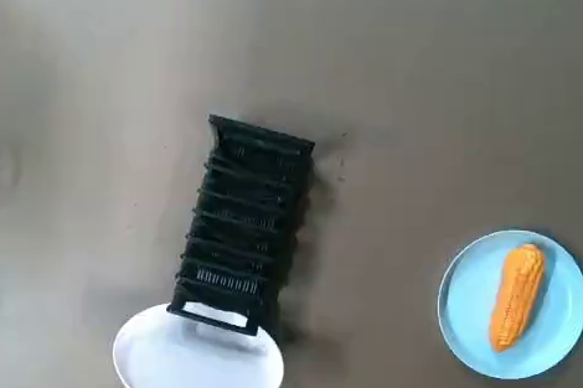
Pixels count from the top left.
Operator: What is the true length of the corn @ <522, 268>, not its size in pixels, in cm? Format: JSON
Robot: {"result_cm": 13.0}
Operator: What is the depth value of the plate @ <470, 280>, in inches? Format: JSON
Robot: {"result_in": 23.6}
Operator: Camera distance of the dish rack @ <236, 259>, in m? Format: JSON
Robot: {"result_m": 0.577}
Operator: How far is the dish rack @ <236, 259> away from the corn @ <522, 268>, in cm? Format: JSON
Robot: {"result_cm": 33.8}
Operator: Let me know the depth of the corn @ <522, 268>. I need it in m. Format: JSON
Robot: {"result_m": 0.562}
